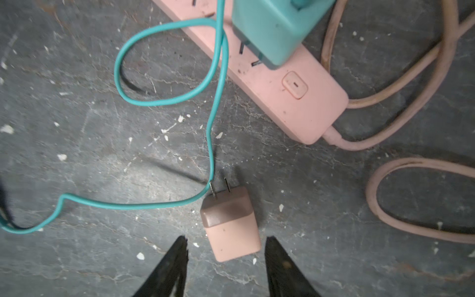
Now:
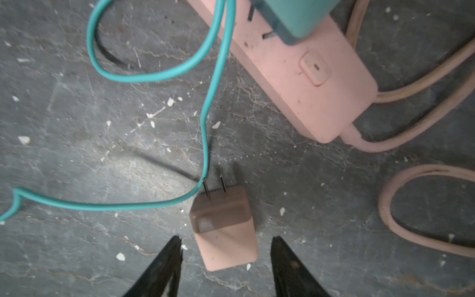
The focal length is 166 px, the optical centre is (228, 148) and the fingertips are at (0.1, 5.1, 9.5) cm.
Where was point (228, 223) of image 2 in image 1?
[234, 217]
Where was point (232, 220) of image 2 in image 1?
[237, 215]
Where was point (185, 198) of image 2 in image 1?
[196, 198]
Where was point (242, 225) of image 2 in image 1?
[246, 219]
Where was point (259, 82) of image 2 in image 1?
[252, 98]
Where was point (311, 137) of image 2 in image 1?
[298, 140]
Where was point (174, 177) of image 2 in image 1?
[185, 182]
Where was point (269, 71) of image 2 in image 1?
[258, 90]
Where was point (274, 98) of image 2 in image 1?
[265, 110]
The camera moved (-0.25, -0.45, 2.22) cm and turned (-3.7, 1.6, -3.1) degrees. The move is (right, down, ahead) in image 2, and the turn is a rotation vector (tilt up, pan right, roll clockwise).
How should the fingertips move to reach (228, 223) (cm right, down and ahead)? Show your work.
In image 1: (234, 217)
Lens distortion: small
Corrected for the turn = (234, 217) rotated by (3.7, -1.6, 3.1) degrees = (226, 205)
Shift in y = 205 - 223 = -18 px
Pixels from centre = 205 - 148 = 57 px
Depth = (focal length · move down - pixels from centre · move ahead) / shift = (166 · (-0.45) - 57 · 2.22) / (-18) = (-74.7 - 126.54) / (-18) = -201.24 / (-18) = 11.2 cm
Right of the camera ≈ 0.0 cm
Down from the camera ≈ 4.7 cm
Offset = (right, down, depth) - fingertips = (0.0, 4.7, 11.2) - (0.1, 5.1, 9.5) = (-0.1, -0.4, 1.7) cm
Between the fingers? no
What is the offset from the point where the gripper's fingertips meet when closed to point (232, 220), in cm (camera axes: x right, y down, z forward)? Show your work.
In image 1: (237, 215)
Lens distortion: small
Corrected for the turn = (237, 215) rotated by (3.7, -1.6, 3.1) degrees = (229, 203)
Shift in y = 203 - 220 = -17 px
Pixels from centre = 203 - 148 = 55 px
Depth = (focal length · move down - pixels from centre · move ahead) / shift = (166 · (-0.45) - 55 · 2.22) / (-17) = (-74.7 - 122.1) / (-17) = -196.8 / (-17) = 11.6 cm
Right of the camera ≈ 0.3 cm
Down from the camera ≈ 4.7 cm
Offset = (right, down, depth) - fingertips = (0.3, 4.7, 11.6) - (0.1, 5.1, 9.5) = (0.2, -0.4, 2.1) cm
Between the fingers? no
